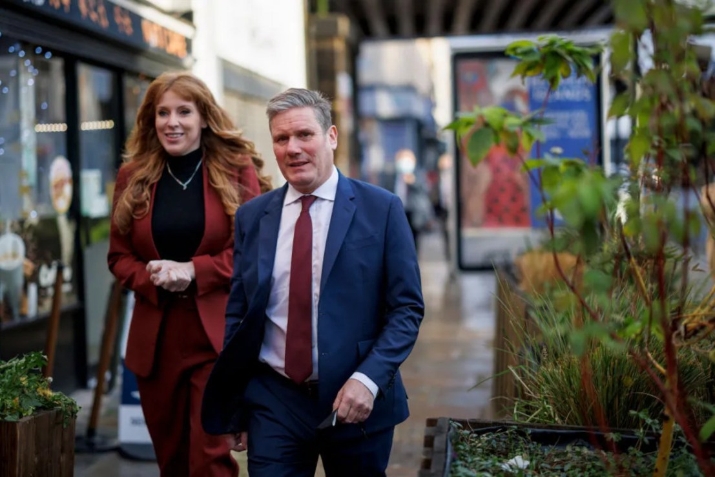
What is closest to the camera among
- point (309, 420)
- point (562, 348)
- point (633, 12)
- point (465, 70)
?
point (633, 12)

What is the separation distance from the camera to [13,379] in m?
3.47

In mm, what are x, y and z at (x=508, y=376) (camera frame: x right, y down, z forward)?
(707, 645, 5105)

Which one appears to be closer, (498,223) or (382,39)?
(498,223)

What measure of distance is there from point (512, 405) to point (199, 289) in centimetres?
142

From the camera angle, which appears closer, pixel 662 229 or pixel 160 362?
pixel 662 229

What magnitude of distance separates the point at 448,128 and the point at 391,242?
23.9 inches

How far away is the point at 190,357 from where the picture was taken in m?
4.16

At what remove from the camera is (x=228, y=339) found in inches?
131

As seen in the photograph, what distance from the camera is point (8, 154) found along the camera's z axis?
6973 mm

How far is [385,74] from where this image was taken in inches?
2194

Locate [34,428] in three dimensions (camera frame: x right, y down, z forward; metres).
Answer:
(-1.00, 0.59, 3.38)

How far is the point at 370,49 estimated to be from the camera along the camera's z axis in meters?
53.1

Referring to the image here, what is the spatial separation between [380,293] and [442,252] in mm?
21531

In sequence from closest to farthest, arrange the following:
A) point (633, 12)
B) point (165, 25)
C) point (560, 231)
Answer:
point (633, 12), point (560, 231), point (165, 25)

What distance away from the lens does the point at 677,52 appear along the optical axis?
236 centimetres

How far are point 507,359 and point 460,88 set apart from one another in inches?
392

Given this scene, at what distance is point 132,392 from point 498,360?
81.0 inches

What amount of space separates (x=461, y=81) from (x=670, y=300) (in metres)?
10.8

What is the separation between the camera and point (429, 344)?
33.7 ft

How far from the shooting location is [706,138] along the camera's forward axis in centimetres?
250

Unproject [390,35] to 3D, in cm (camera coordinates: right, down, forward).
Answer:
(70, -427, 2303)

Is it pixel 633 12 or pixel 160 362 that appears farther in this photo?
pixel 160 362
